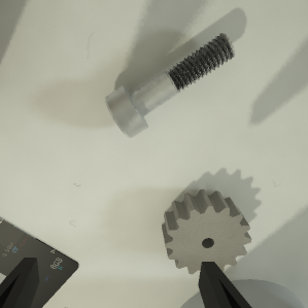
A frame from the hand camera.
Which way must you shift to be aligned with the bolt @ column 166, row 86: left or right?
right
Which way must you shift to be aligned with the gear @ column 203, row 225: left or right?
right
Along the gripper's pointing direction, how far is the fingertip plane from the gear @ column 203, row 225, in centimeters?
4.0
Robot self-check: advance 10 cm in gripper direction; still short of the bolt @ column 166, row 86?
No
